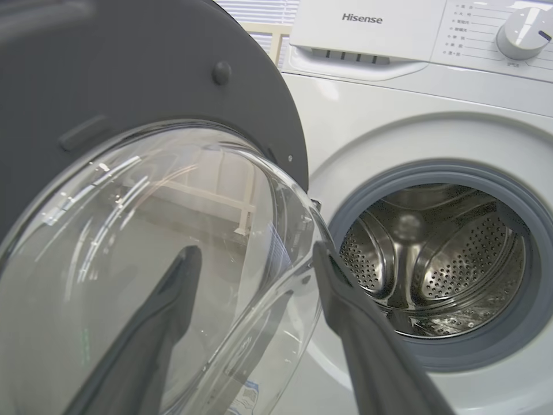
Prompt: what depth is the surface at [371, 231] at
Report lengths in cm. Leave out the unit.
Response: 69.9

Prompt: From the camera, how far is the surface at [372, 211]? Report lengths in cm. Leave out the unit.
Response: 69.1

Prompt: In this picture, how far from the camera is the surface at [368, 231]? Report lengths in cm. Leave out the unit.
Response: 70.3

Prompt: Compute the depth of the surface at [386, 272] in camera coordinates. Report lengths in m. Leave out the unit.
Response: 0.726

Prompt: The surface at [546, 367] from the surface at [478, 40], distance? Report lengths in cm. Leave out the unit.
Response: 43.6

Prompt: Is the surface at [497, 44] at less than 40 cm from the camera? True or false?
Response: true

